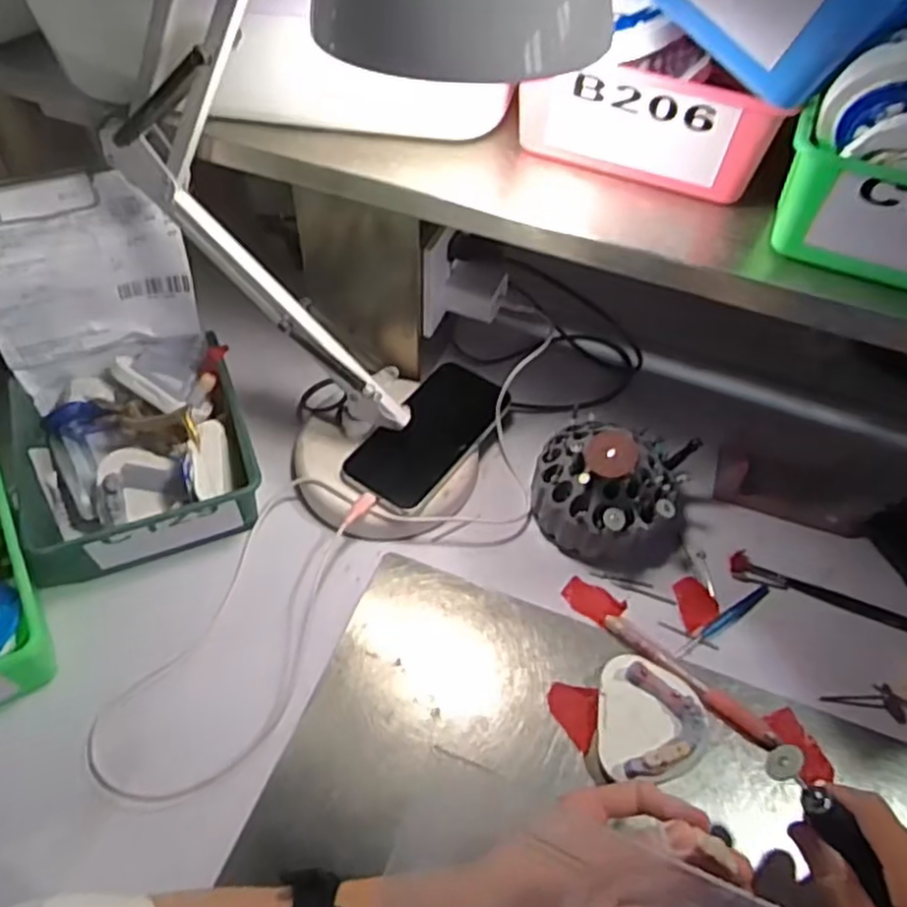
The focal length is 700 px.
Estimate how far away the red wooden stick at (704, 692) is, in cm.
49.7
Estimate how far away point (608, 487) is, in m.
0.489
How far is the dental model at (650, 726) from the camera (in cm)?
46.6
